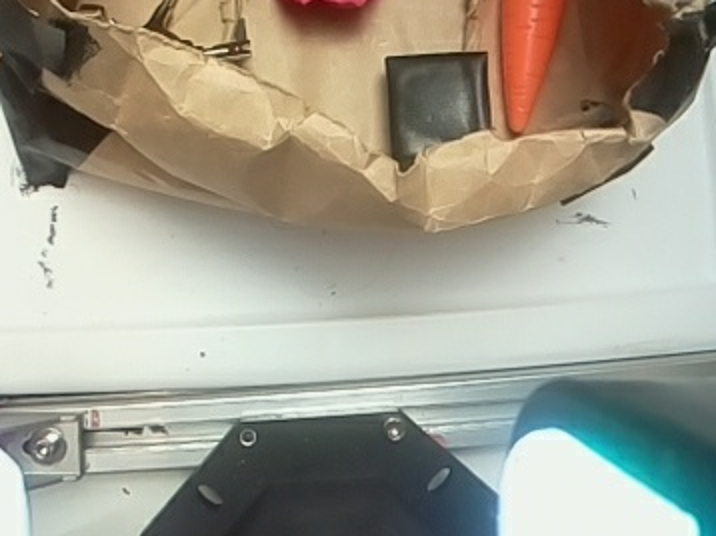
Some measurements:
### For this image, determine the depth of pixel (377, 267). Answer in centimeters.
32.4 centimeters

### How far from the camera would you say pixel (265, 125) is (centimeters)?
18.5 centimeters

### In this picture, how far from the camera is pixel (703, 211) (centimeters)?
35.3 centimeters

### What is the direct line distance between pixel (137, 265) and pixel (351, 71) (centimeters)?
13.8 centimeters

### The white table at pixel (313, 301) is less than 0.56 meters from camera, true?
yes

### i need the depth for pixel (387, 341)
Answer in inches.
12.8 inches

